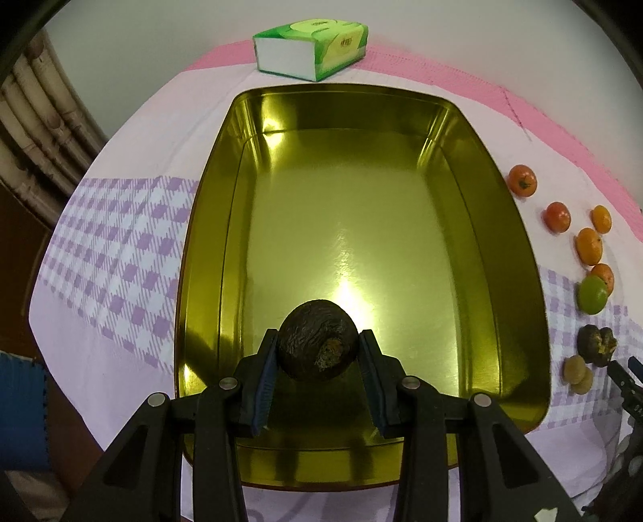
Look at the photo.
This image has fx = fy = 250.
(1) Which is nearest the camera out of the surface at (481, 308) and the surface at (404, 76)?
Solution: The surface at (481, 308)
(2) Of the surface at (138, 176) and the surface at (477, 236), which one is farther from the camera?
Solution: The surface at (138, 176)
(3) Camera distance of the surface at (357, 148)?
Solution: About 18 cm
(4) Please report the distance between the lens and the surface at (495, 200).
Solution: About 13 cm
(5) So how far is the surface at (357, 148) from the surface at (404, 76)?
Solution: About 20 cm
